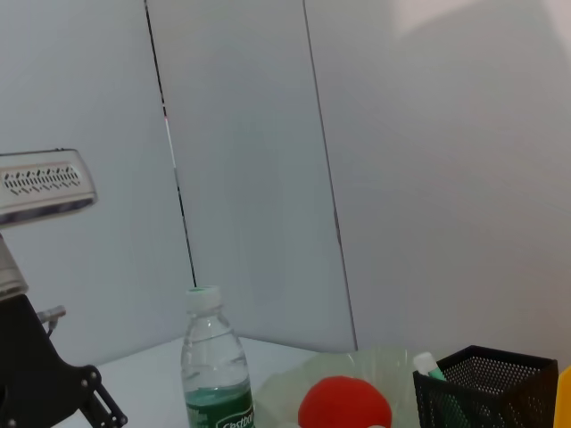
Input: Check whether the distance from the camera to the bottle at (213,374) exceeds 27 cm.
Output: yes
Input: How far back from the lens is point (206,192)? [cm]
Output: 99.3 cm
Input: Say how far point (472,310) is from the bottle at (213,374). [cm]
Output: 31.9 cm
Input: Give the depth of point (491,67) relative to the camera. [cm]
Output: 56.7 cm
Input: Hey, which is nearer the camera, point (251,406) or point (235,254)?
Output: point (251,406)
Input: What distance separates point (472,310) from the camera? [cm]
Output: 62.8 cm
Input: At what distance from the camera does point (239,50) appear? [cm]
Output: 86.0 cm
